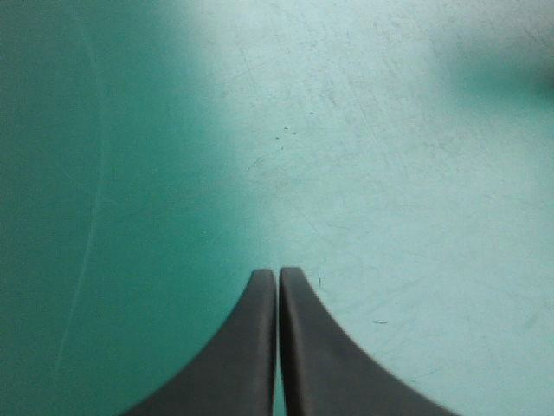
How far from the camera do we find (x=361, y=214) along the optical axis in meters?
0.338

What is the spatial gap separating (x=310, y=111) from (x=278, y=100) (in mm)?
33

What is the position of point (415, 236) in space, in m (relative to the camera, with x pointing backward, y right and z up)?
(-0.325, 0.107, -0.038)

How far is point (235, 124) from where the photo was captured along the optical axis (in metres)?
0.394

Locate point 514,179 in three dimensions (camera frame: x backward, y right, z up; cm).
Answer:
(-34.1, 19.0, 0.5)

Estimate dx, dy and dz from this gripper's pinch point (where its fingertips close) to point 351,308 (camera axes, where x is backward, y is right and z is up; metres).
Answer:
(-0.183, 0.053, -0.055)

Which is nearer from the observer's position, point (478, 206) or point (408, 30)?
point (478, 206)

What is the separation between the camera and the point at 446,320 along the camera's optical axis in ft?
0.962

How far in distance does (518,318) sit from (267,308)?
0.867ft

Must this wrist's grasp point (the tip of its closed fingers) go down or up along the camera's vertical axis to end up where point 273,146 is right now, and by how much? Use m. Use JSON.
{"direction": "up", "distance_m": 0.067}

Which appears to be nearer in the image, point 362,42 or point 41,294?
point 41,294

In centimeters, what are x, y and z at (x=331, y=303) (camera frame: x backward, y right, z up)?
(-30.6, 4.1, -8.4)

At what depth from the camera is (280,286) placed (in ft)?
0.339

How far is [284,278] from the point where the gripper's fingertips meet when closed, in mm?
14

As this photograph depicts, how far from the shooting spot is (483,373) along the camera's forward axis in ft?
0.903

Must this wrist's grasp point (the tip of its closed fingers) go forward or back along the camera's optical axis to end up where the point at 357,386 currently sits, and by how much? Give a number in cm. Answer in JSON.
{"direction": "back", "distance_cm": 5.5}

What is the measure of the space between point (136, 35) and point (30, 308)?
11.54 inches

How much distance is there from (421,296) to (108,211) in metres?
0.255

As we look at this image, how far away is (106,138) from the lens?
400 mm

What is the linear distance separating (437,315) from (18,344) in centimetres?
29.8

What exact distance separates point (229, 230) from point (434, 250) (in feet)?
0.513

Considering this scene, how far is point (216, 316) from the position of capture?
1.015 feet

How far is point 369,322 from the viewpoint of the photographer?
297 mm

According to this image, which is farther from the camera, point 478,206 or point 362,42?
point 362,42

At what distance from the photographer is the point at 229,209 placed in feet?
1.152
